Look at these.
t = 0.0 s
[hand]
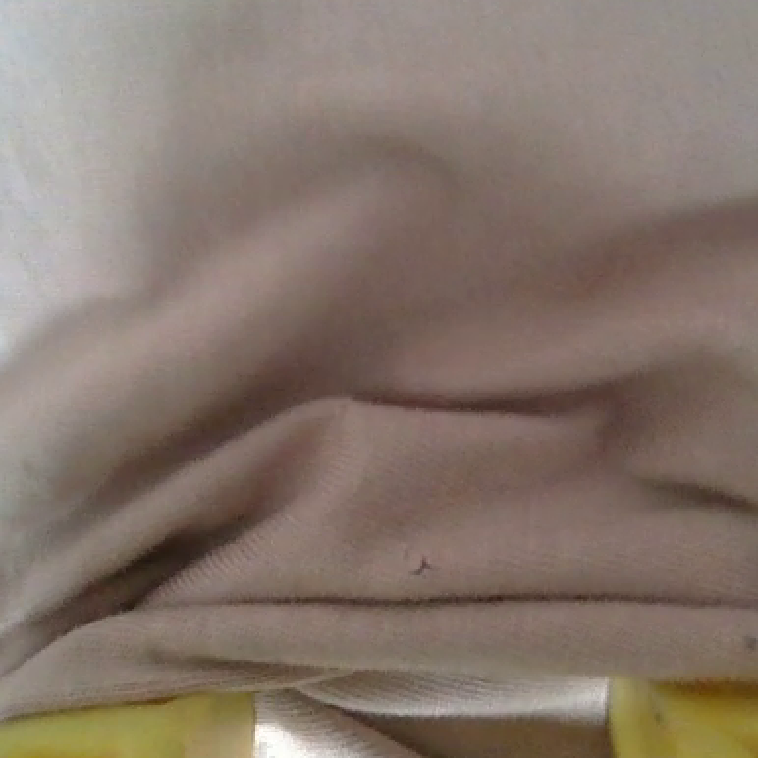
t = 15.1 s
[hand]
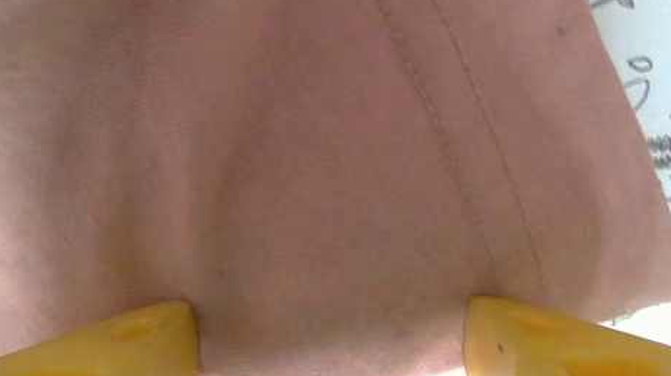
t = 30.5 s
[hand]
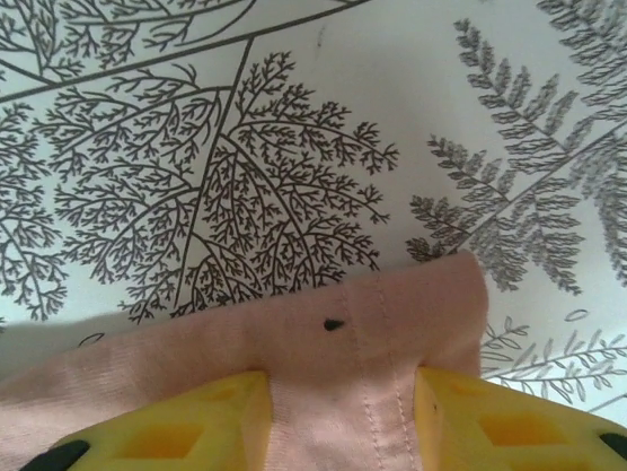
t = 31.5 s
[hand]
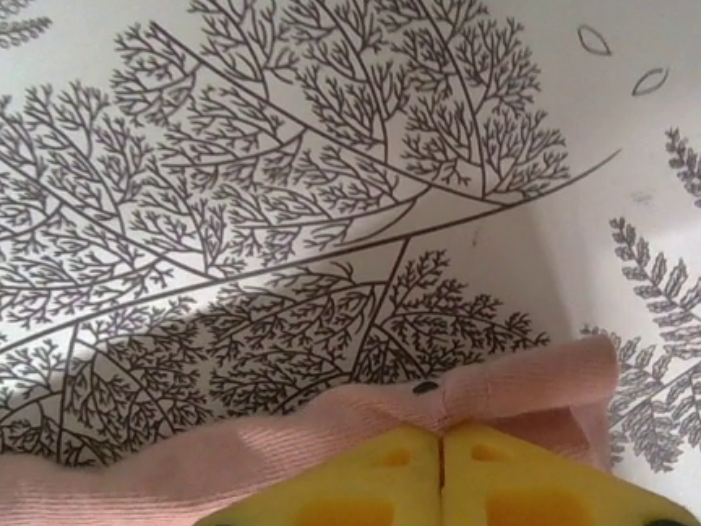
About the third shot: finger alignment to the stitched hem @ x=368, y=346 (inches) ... right 0.2, up 0.5
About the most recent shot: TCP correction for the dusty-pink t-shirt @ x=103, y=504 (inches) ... left 2.3, down 0.9
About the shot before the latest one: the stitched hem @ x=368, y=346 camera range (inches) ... 3.5
